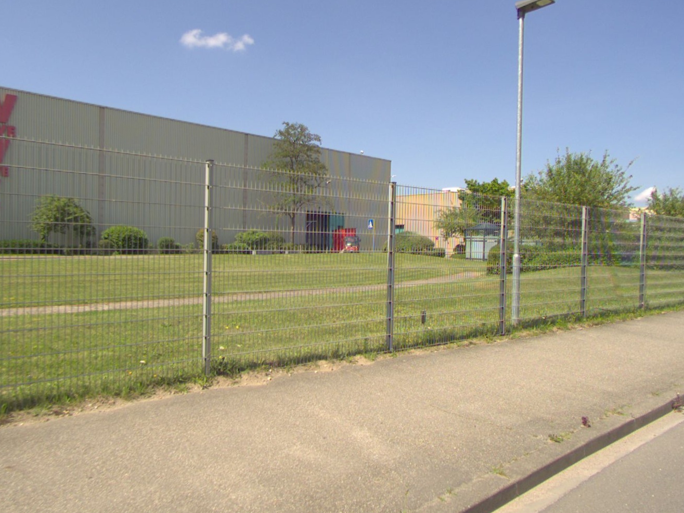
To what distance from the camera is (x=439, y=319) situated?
841 cm

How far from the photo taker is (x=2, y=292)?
10509 mm

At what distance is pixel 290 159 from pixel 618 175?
3386cm

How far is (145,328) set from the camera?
257 inches

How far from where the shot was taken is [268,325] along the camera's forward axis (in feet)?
23.7

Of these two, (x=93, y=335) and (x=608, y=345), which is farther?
(x=608, y=345)

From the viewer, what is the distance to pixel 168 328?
6619 mm

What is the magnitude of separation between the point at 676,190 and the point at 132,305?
2986 centimetres

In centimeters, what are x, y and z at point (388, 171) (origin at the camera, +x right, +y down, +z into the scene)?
(608, -1083, 6957)

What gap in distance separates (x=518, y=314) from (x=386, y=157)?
6192 centimetres

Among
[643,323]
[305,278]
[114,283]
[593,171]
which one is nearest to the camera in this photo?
[643,323]

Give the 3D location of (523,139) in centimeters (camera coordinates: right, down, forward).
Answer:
(289, -182, 861)

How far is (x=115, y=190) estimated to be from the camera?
4301 cm

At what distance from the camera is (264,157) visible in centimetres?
5452

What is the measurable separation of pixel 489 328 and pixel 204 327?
166 inches

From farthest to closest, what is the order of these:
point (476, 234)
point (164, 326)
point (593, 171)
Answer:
point (593, 171)
point (476, 234)
point (164, 326)

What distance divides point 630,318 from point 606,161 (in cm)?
1407

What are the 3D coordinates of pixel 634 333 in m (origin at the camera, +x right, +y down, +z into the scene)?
(4.65, 1.18, 8.78)

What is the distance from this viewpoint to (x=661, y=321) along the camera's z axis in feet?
33.4

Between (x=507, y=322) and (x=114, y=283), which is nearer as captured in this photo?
(x=507, y=322)

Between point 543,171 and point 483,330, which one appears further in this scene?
point 543,171

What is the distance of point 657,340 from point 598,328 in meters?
1.00

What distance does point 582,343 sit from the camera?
7731mm
